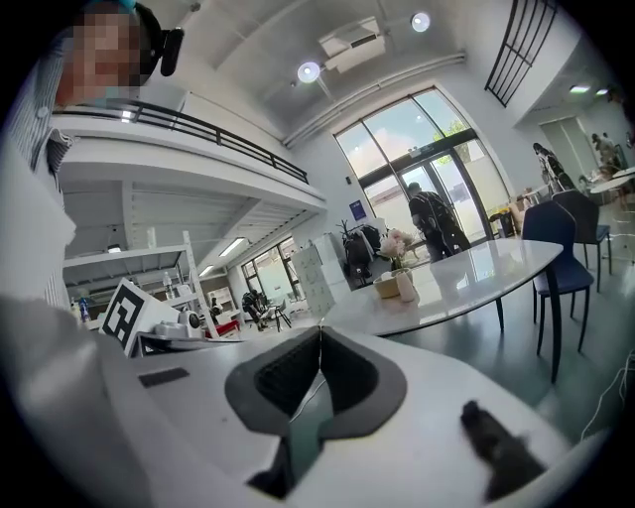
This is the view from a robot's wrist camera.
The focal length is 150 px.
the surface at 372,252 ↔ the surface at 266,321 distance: 160 in
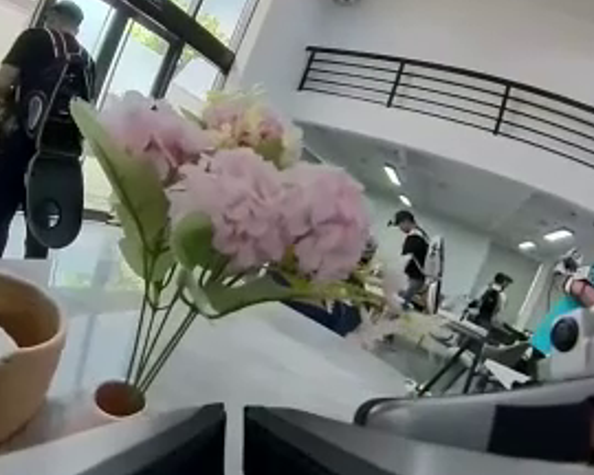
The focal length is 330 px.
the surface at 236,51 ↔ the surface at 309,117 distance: 61 in
